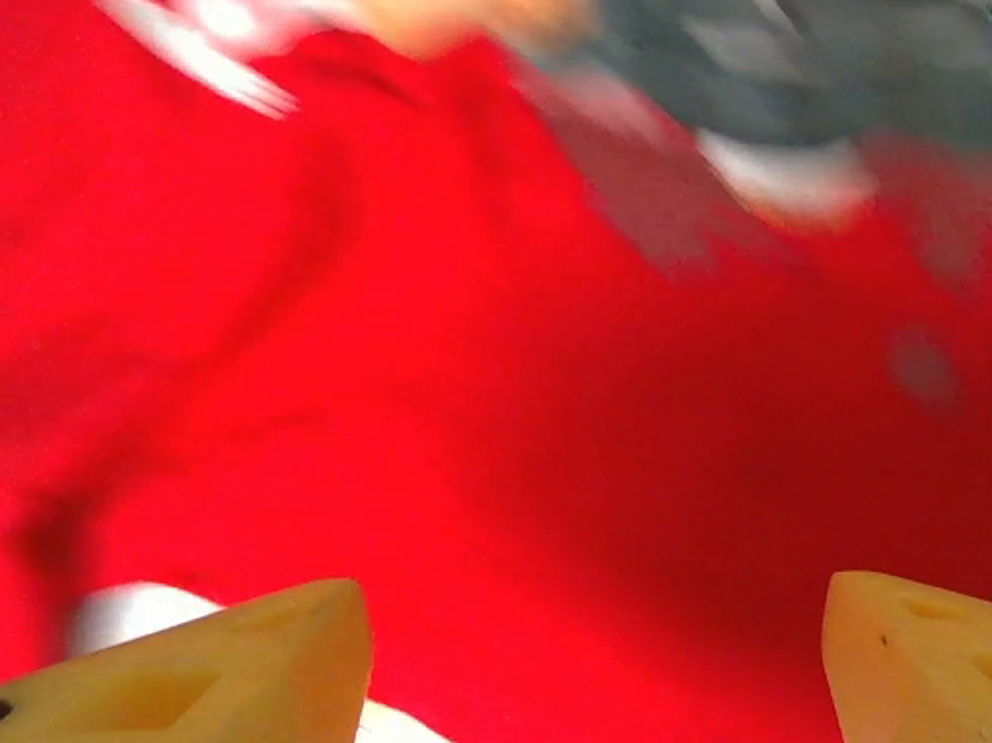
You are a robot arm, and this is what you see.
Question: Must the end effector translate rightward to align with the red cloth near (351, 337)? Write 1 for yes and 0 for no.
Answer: 0

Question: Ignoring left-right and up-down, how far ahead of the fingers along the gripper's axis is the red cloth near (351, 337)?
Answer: Approx. 8.2 centimeters.

